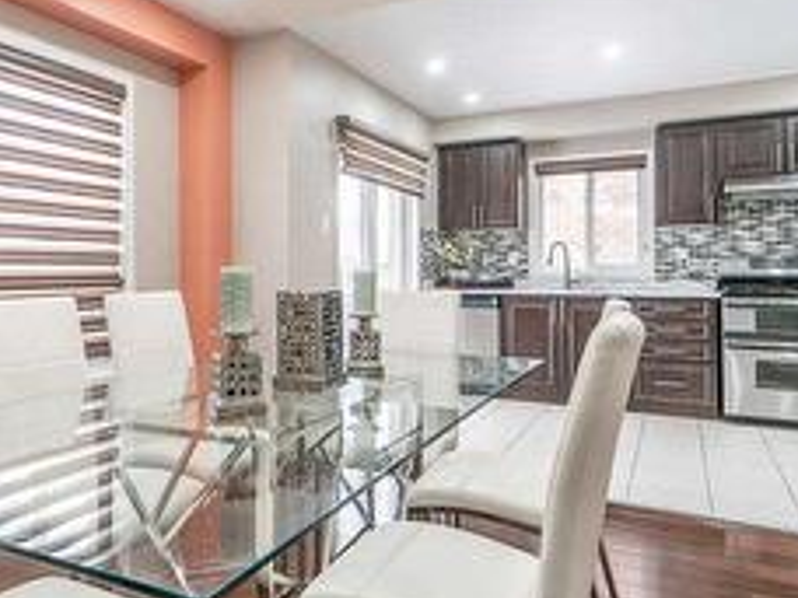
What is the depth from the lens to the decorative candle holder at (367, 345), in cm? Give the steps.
Edges: (364, 314), (365, 375)
Actual size parallel to the image plane ≈ 22.5 cm
Apparent size = √((365 - 364)² + (375 - 314)²) = 61 px
Focal length ≈ 700 px
Distance = focal length × actual size / apparent size = 700 × 22.5 / 61 = 258.2 cm
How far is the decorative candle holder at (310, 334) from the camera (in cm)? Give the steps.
Edges: (309, 290), (309, 390)
Actual size parallel to the image plane ≈ 33.8 cm
Apparent size = 390 - 290 = 100 px
Distance = focal length × actual size / apparent size = 700 × 33.8 / 100 = 236.6 cm
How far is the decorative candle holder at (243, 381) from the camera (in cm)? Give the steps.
Edges: (237, 332), (240, 421)
Actual size parallel to the image plane ≈ 26.6 cm
Apparent size = √((240 - 237)² + (421 - 332)²) = 89 px
Distance = focal length × actual size / apparent size = 700 × 26.6 / 89 = 209.2 cm
